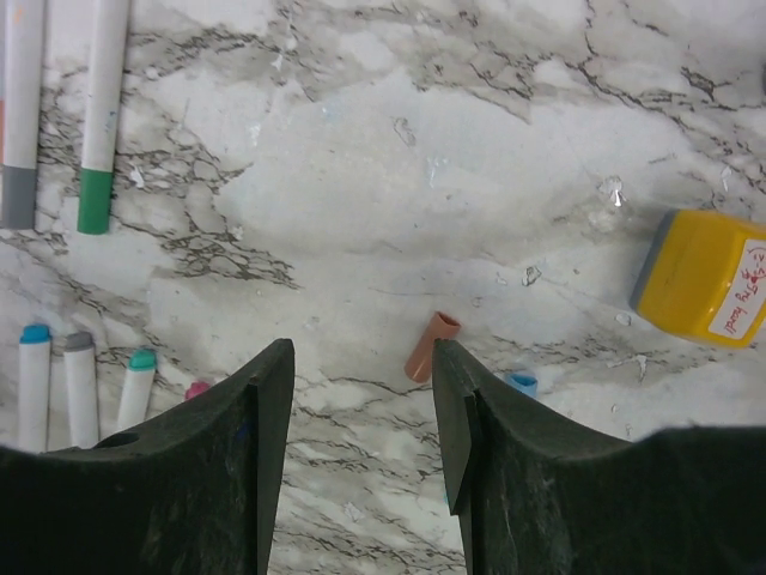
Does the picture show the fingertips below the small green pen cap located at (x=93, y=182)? Yes.
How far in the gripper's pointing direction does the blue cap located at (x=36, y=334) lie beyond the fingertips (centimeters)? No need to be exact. Approx. 6 cm.
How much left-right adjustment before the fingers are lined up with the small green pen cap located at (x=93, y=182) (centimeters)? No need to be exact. Left 13 cm.
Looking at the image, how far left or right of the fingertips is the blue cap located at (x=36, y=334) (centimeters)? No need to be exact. Left 17 cm.
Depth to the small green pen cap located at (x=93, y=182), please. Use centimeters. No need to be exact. Approx. 21 cm.
